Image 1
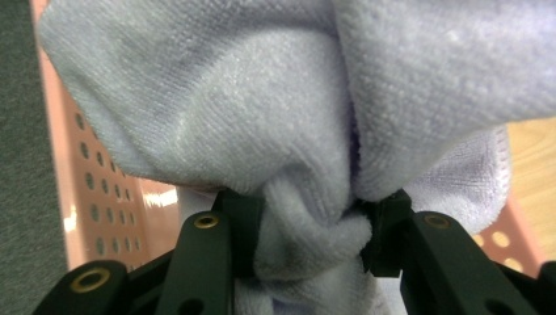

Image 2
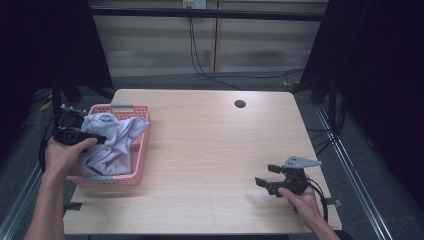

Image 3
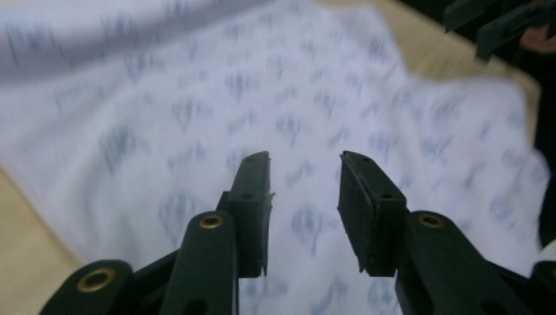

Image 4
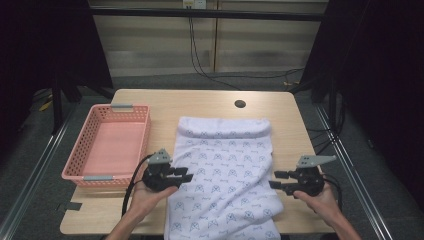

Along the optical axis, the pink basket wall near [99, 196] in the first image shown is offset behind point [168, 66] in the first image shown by 0.07 meters.
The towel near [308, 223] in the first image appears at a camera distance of 0.07 meters.
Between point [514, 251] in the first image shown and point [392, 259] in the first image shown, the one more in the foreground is point [392, 259] in the first image shown.
